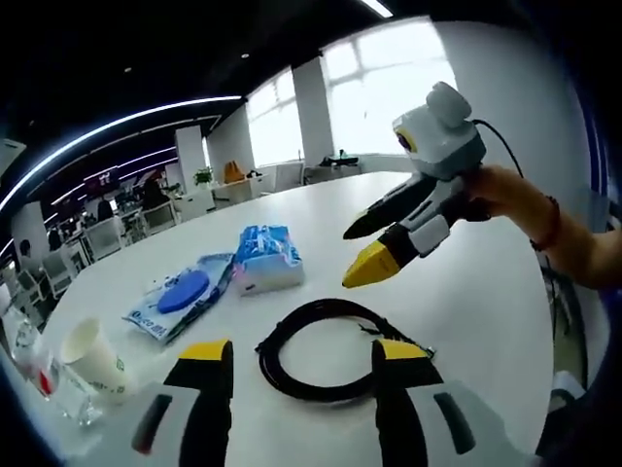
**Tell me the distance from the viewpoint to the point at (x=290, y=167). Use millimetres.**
It's 2428 mm away.

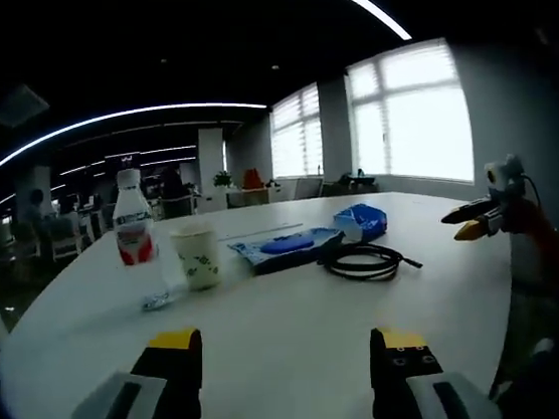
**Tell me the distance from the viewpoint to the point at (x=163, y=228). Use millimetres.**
It's 776 mm away.

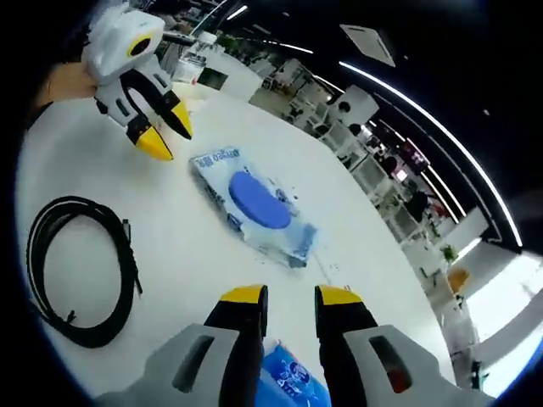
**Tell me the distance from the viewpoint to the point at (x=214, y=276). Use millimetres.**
It's 162 mm away.

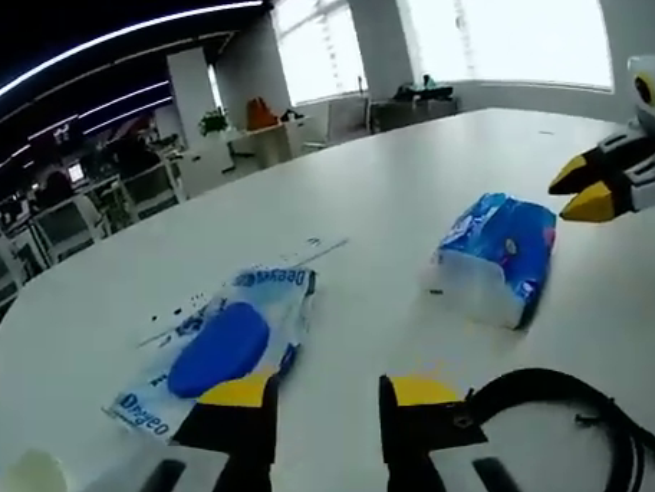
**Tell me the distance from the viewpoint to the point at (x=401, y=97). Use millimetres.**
It's 2219 mm away.

